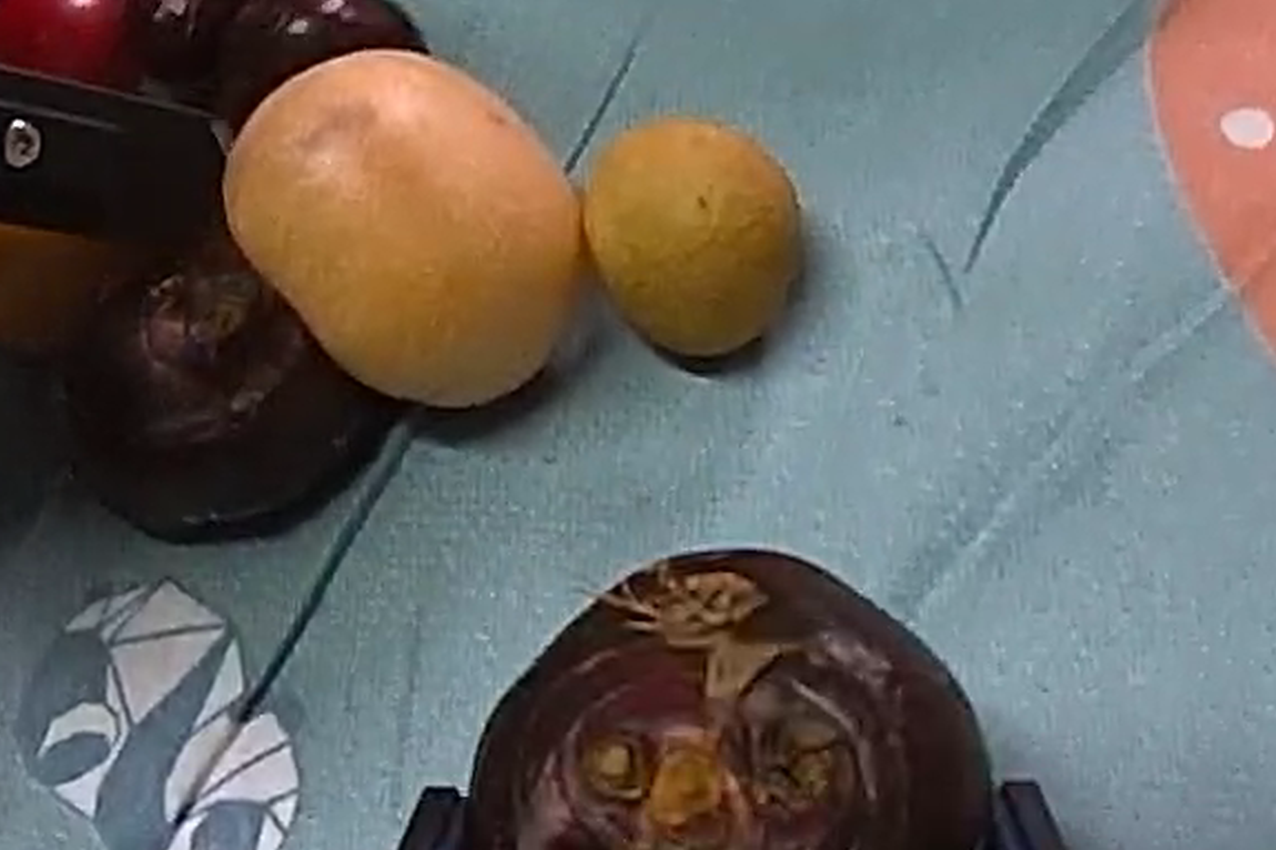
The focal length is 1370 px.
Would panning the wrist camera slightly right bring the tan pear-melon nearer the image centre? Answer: No
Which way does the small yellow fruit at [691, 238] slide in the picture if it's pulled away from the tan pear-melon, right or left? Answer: Right
